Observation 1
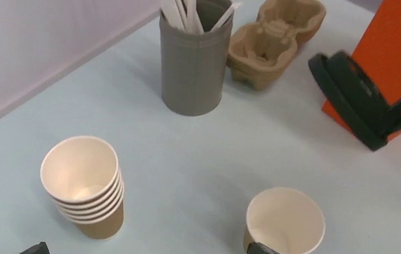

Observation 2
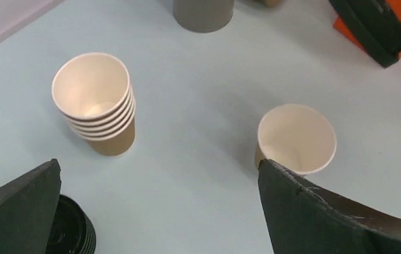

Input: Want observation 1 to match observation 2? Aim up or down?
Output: down
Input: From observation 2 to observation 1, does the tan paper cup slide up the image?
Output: no
